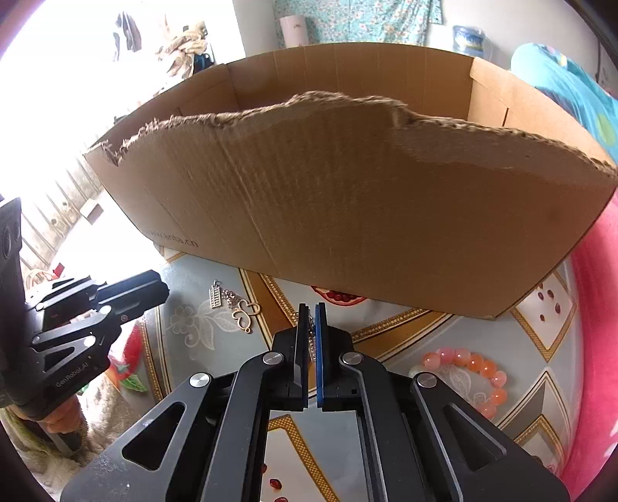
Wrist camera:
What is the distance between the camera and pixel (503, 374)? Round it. 0.08m
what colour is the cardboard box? brown
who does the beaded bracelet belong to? i can't tell who owns it from a photo.
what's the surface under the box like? it's a table with a patterned covering, mostly grey with gold-looking bands and white patches.
